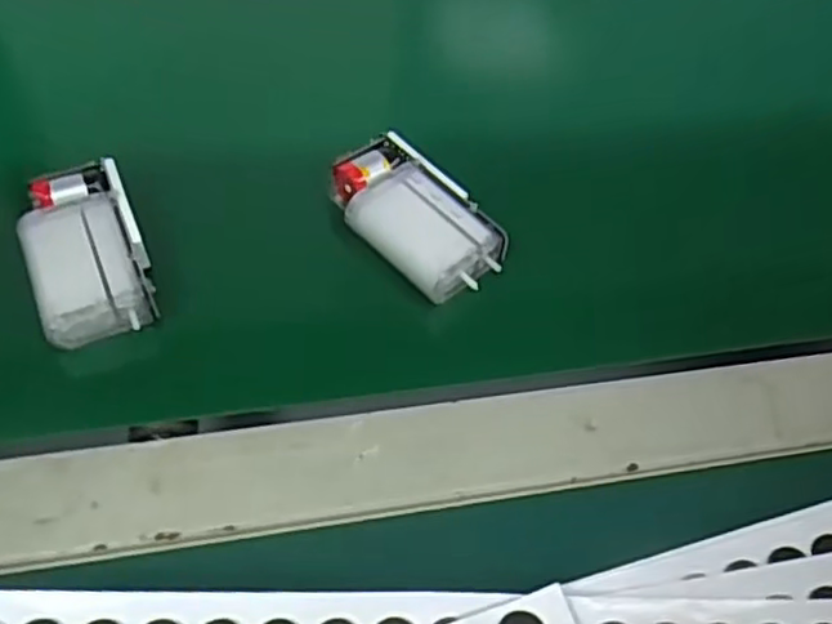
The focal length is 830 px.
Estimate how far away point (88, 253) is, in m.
0.316
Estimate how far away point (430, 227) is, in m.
0.342
